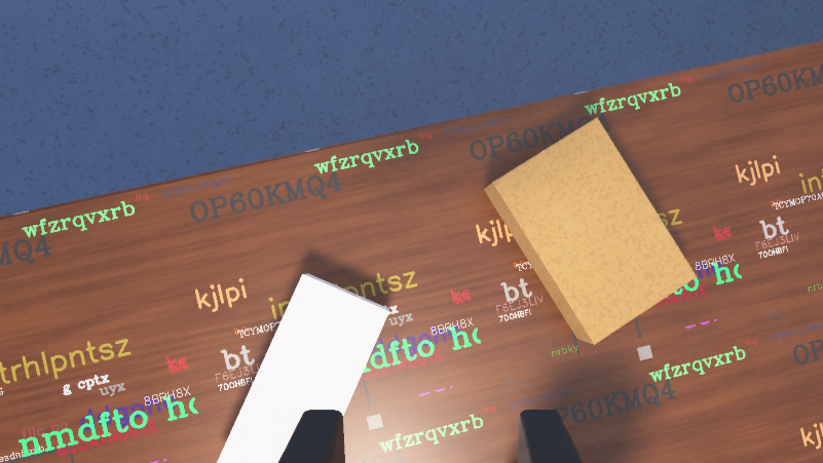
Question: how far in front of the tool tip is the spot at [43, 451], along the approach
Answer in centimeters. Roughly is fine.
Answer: About 15 cm.

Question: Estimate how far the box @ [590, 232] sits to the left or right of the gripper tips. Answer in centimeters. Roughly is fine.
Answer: 8 cm to the right.

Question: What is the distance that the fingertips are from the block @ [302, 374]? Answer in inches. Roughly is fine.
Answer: About 7 in.

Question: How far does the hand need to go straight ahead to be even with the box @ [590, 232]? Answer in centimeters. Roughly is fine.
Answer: About 18 cm.

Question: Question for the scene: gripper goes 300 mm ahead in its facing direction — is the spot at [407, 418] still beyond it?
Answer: No.

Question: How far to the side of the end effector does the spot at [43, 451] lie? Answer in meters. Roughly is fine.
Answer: 0.21 m to the left.

